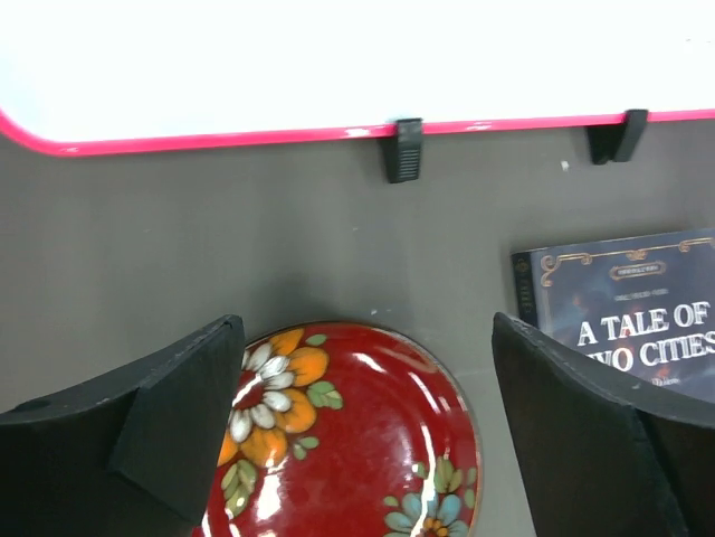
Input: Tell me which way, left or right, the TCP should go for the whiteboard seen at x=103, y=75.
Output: Left.
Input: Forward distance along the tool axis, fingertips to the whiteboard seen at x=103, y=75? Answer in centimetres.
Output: 8.3 centimetres.
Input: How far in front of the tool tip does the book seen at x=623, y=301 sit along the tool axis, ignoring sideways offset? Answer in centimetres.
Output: 6.9 centimetres.
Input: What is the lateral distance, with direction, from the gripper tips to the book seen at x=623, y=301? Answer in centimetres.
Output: Right by 15.1 centimetres.
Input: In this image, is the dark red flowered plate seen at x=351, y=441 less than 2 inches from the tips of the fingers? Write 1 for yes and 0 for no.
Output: 0
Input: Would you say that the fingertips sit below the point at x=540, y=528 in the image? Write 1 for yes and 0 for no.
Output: 0.
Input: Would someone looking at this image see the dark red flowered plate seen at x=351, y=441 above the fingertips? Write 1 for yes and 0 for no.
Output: 0.
